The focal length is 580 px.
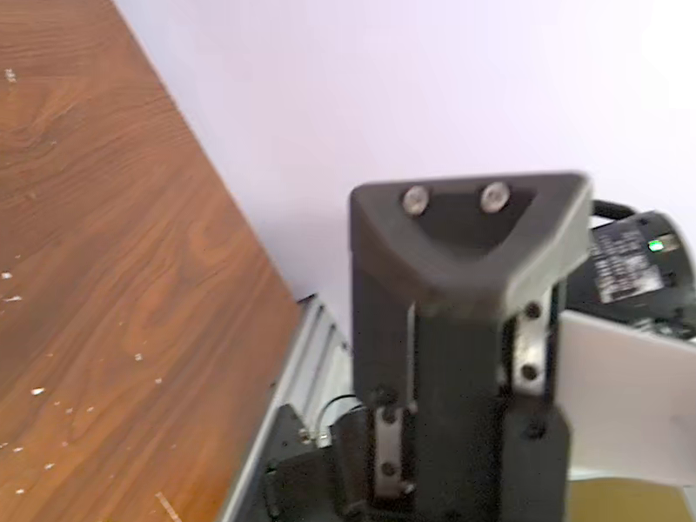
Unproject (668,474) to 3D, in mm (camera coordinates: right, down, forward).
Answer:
(96, 63, 202)

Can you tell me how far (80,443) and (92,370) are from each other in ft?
0.169

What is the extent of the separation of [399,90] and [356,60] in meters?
0.052

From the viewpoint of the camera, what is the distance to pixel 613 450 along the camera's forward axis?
0.205 metres

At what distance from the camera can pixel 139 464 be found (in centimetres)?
37.7

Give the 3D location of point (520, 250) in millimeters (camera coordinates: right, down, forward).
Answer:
(38, -1, 147)

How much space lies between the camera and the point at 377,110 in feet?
2.079

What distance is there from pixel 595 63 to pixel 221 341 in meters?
0.409

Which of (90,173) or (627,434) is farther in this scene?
(90,173)

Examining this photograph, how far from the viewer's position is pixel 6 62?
0.425 metres

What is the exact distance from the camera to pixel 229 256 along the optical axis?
0.614 meters

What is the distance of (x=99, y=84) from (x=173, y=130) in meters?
0.105

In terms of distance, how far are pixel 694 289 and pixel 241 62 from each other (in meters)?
0.488

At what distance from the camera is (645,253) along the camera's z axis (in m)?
0.271

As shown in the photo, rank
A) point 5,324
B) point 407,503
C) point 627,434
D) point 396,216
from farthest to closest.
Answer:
point 5,324 → point 407,503 → point 627,434 → point 396,216

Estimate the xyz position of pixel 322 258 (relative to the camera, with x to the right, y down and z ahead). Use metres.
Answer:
(-0.035, 0.001, 0.701)

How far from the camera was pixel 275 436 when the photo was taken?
1.749ft

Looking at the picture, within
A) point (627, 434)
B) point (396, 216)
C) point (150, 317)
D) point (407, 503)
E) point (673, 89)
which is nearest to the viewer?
point (396, 216)

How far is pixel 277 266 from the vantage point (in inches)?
28.00

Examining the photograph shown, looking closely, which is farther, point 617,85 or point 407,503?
point 617,85

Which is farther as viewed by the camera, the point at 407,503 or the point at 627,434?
the point at 407,503

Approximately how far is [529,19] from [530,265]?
1.659 ft

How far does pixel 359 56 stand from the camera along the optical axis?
61.7 centimetres
